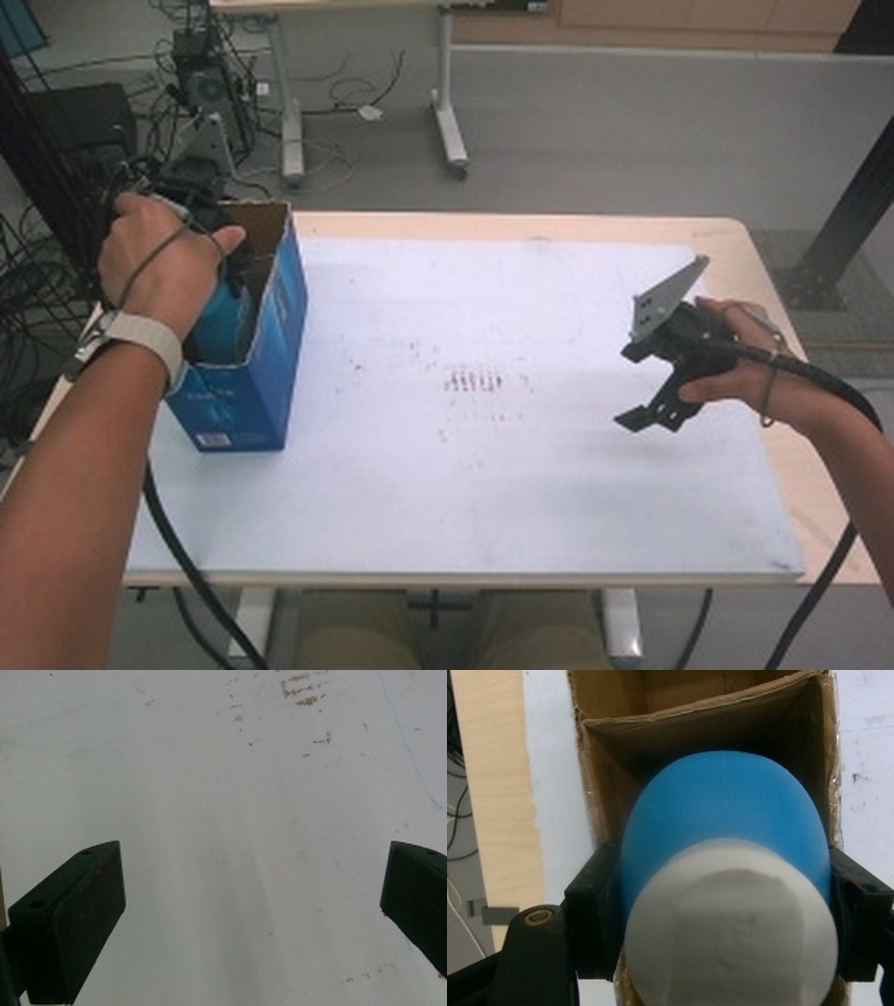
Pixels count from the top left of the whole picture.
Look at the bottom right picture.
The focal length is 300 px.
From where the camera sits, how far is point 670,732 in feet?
0.451

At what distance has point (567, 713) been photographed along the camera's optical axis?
0.948ft

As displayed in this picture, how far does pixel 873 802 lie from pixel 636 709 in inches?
8.52

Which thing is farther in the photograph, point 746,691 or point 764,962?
point 746,691

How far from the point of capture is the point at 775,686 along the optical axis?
0.110 m

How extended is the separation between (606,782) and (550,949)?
0.088m

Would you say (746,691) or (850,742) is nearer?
(746,691)

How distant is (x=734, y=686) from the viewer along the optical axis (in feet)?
0.855

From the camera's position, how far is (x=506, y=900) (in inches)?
13.30

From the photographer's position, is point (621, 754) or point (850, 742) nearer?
point (621, 754)

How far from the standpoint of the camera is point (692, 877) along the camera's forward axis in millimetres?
61

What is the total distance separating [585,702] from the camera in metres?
0.129

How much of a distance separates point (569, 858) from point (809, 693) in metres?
0.255

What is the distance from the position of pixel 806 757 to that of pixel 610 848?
9.2 centimetres

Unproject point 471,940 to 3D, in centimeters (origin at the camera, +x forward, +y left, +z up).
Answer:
(104.8, 67.5, -34.9)

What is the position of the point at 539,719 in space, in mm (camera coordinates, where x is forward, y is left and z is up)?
(294, 125, 113)

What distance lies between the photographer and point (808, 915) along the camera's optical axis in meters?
0.058
